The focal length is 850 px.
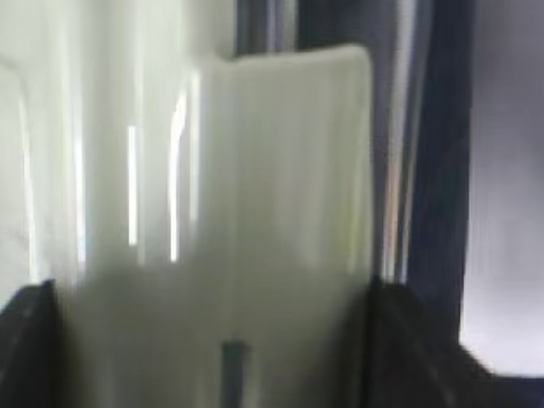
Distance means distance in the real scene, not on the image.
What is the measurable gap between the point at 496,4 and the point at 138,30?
17.7cm

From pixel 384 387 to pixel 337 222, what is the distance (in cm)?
2.0

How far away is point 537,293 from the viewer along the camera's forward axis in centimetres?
26.7

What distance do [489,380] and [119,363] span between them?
4.4cm

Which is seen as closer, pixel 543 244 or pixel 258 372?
pixel 258 372

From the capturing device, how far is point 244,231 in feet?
0.328

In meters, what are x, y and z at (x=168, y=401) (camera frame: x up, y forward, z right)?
(-0.024, 0.107, -0.013)

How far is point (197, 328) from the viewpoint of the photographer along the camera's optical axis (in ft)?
0.336

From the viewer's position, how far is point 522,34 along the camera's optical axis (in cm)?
24.8

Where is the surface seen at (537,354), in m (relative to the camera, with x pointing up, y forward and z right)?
(-0.046, 0.273, 0.081)

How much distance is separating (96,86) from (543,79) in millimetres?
179

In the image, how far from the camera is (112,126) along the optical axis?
99 millimetres

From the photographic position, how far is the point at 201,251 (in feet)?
0.327

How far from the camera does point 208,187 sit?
9.7cm

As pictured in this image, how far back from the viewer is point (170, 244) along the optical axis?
0.328 feet

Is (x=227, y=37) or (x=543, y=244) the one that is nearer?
(x=227, y=37)

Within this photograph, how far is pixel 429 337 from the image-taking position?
0.100 m

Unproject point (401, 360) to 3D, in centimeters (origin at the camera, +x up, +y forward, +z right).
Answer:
(-1.7, 9.8, 1.4)

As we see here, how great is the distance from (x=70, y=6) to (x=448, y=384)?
0.195 ft
